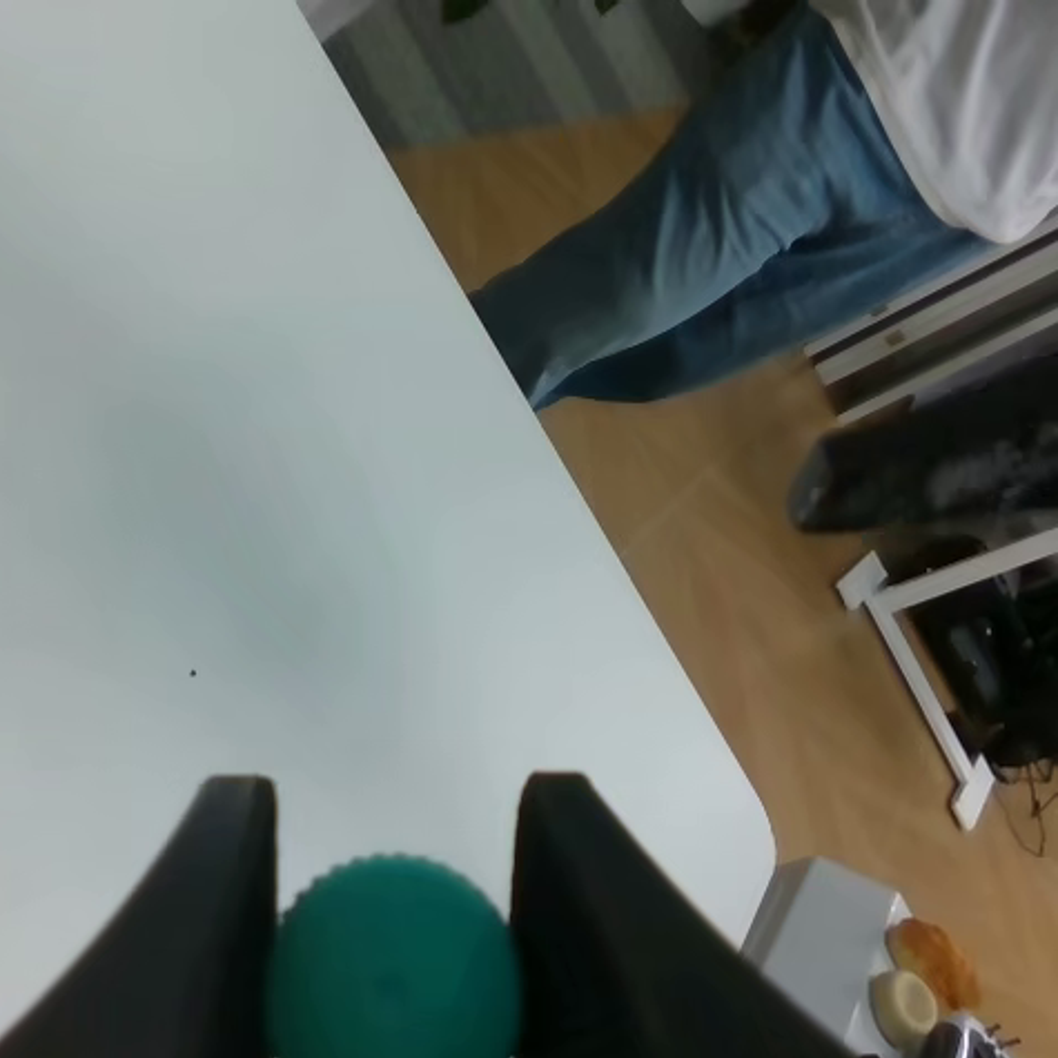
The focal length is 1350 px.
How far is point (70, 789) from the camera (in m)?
0.346
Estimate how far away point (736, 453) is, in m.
2.819
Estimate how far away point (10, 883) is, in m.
0.323
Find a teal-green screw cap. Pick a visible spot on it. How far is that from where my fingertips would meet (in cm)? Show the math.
Where the fingertips would meet: pixel (394, 872), depth ≈ 12.4 cm
Teal-green screw cap: pixel (390, 976), depth ≈ 9.2 cm
Forward = object depth - fingertip depth = 9.2 - 12.4 = -3.2 cm
Right of the fingertips ≈ -0.1 cm
Down from the fingertips ≈ -0.1 cm
Distance = √(forward² + right² + down²) = √((-3.2)² + (-0.1)² + (-0.1)²) = 3.2 cm
